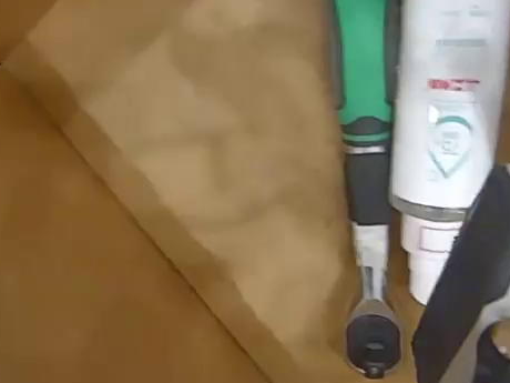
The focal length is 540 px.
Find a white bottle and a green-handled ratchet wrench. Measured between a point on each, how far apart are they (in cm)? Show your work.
White bottle: pixel (451, 98), depth ≈ 20.3 cm
Green-handled ratchet wrench: pixel (363, 88), depth ≈ 22.2 cm
Difference in the image plane ≈ 3.0 cm
Depth difference = 22.2 - 20.3 = 1.9 cm
Straight-line distance = √(difference in the image plane² + depth difference²) = √(3.0² + 1.9²) = 3.6 cm
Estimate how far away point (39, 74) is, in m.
0.275
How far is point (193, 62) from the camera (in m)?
0.255
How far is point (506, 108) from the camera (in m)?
0.229
